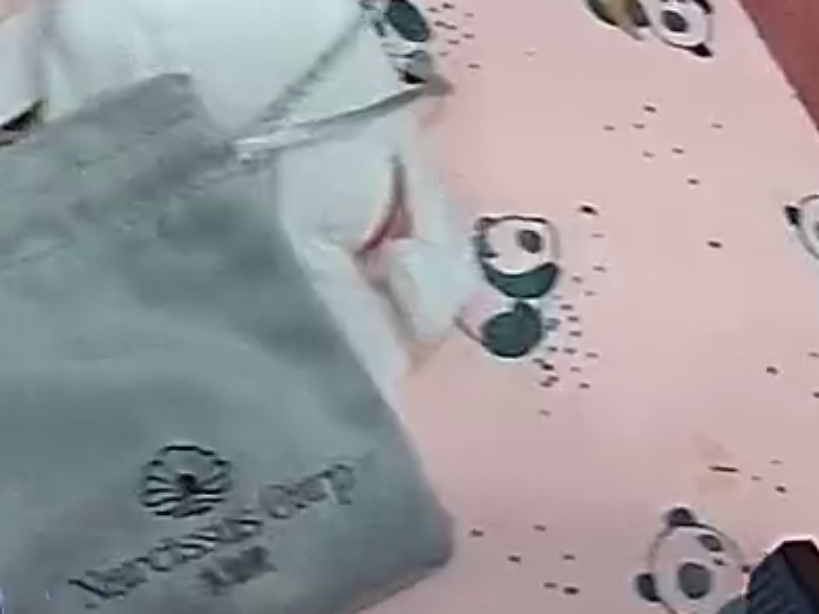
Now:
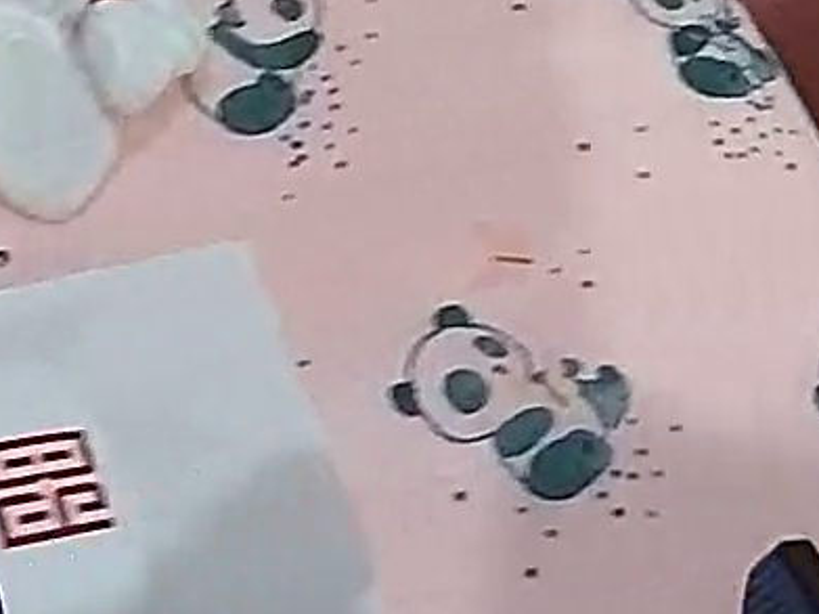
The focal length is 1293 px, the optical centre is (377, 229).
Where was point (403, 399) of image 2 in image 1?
[646, 587]
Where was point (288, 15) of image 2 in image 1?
[531, 248]
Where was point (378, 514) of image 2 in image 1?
out of view
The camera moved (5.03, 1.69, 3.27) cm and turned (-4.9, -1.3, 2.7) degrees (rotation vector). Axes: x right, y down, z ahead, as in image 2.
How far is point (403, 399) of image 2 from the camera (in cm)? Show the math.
Match in image 1: (646, 587)
Lens distortion: too large to triangulate
Depth by eye ≈ 18.7 cm
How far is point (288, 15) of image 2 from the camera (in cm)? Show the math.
Match in image 1: (531, 248)
Lens distortion: small
With the camera's turn undone = (531, 248) rotated by (4.9, 1.3, -2.7) degrees = (559, 129)
Disparity in x = 559 - 288 = 271 px
Pixels from centre = 559 - 377 = 182 px
Depth = (focal length * move right - pixels from centre * move ahead) / disparity = (1293 * 5.03 - 182 * 3.27) / 271 = (6503.79 - 595.14) / 271 = 5908.65 / 271 = 21.8 cm
